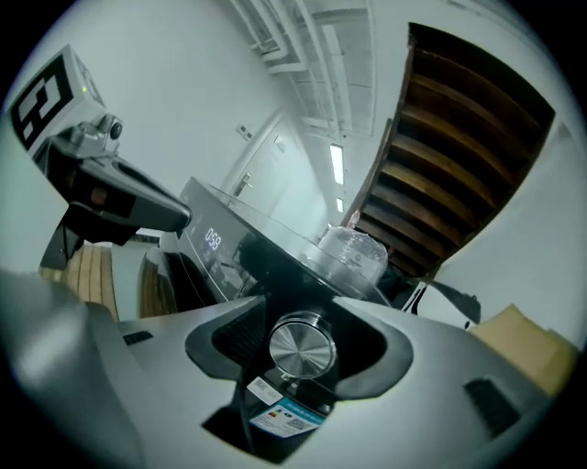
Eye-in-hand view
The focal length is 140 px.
<question>what depth is point x=359, y=134 at
Measure in centimetres. Number only.</question>
<answer>146</answer>
<question>what depth is point x=167, y=212 at
Measure in centimetres. Number only.</question>
<answer>9</answer>
<question>what depth is point x=367, y=181 at
Measure in centimetres. Number only.</question>
<answer>177</answer>
<question>what depth is point x=306, y=130 at
Measure in centimetres. Number only.</question>
<answer>196</answer>
<question>what depth is point x=266, y=241 at
Measure in centimetres. Number only.</question>
<answer>15</answer>
<question>what depth is point x=230, y=113 at
Measure in centimetres. Number only.</question>
<answer>102</answer>
